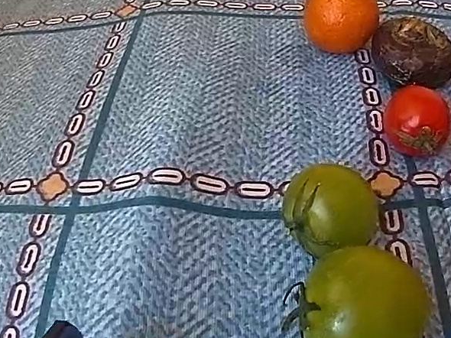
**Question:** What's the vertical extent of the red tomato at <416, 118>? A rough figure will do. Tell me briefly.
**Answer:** Its top is 19 millimetres up.

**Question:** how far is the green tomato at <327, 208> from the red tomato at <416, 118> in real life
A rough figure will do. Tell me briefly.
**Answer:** That's roughly 57 millimetres.

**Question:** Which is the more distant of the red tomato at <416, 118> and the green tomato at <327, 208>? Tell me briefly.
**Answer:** the red tomato

